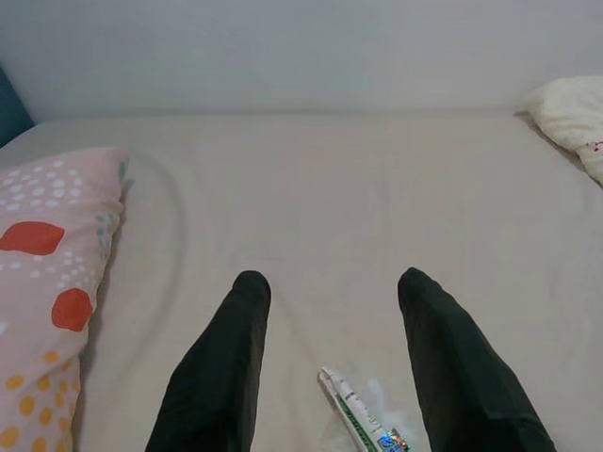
> Give me the direct distance from point column 12, row 213 to the tube at column 360, row 425. A rough figure will do.
That's roughly 474 millimetres.
> Give the depth of the tube at column 360, row 425 relative to the camera. A rough figure will do.
The depth is 382 millimetres.
> With point column 298, row 199 as zero, what's the depth of point column 8, row 104? A rough figure will do.
by 241 millimetres
> which of point column 14, row 286 and point column 12, row 213 does the camera see from farther away
Point column 12, row 213, I'd say.
> Using depth, how far is point column 52, row 200 from point column 8, row 104? A rough figure will do.
Around 612 millimetres.
> How far is point column 96, row 281 from me, looking through this camera? A rough figure will do.
Estimated at 484 millimetres.
> Are the camera and point column 570, row 121 separated by more than 300 millimetres?
Yep
